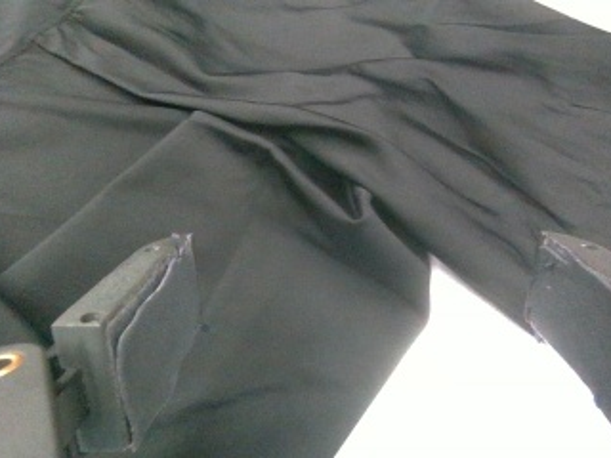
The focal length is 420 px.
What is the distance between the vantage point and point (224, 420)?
130 millimetres

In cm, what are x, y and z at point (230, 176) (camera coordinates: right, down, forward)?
(-3.1, -2.2, 17.5)

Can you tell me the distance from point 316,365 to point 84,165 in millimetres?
125

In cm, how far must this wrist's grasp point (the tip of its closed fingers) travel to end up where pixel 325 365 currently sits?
4.8

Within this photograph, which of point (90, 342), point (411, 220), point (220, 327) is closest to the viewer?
point (90, 342)

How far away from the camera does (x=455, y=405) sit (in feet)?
0.45

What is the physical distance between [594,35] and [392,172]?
17.3 cm

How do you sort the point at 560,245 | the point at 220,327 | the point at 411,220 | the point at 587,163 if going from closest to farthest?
1. the point at 560,245
2. the point at 220,327
3. the point at 411,220
4. the point at 587,163

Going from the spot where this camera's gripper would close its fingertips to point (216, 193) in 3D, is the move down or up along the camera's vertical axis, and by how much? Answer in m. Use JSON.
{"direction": "up", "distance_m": 0.022}

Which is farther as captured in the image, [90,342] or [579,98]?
[579,98]

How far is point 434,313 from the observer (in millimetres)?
154

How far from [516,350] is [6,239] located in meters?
0.19

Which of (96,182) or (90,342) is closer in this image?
(90,342)

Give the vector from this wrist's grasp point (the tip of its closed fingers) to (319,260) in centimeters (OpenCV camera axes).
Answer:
(-0.9, 0.4, 4.6)

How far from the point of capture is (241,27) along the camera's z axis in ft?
0.73

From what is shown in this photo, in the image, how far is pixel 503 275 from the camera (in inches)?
6.37

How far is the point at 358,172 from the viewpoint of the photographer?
0.18m

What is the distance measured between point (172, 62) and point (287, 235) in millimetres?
113

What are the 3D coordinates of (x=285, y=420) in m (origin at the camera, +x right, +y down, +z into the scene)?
(-0.006, 0.061, 0.131)

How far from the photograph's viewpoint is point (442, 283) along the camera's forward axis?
161 mm

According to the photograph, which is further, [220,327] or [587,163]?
[587,163]

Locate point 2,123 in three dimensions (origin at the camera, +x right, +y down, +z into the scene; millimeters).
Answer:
(-131, -46, 184)

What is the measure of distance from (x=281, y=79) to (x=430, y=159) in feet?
0.27

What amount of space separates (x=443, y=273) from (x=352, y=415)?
6.6 cm

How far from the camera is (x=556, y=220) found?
6.99 inches

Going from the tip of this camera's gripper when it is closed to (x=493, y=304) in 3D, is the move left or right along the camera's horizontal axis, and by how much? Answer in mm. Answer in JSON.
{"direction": "right", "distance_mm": 59}

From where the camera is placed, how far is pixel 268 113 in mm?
190
